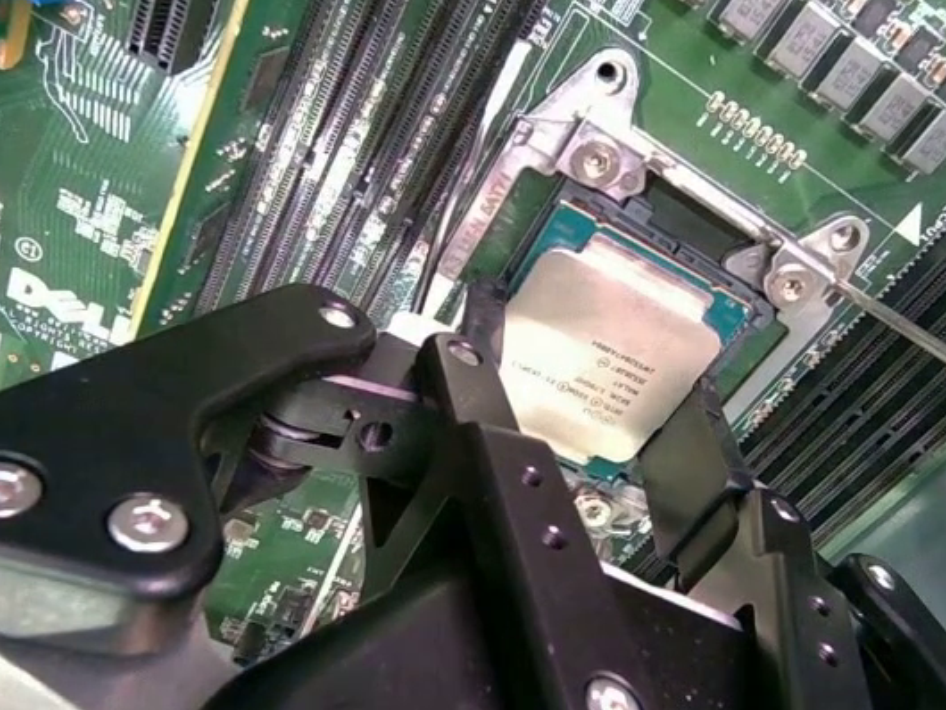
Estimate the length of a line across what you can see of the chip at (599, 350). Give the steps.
Real span ~ 4.2 cm
Edge pixels: (515, 294), (677, 402)
Apparent span = sqrt((677 - 515)**2 + (402 - 294)**2) = 195 px
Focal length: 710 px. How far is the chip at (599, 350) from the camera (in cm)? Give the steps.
Distance = focal length * real span / apparent span = 710 * 4.2 / 195 = 15.3 cm
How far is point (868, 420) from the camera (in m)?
0.161
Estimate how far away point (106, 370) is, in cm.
7.5
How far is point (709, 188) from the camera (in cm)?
13.0
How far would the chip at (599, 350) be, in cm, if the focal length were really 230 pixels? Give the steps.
Distance = focal length * real span / apparent span = 230 * 4.2 / 195 = 5.0 cm
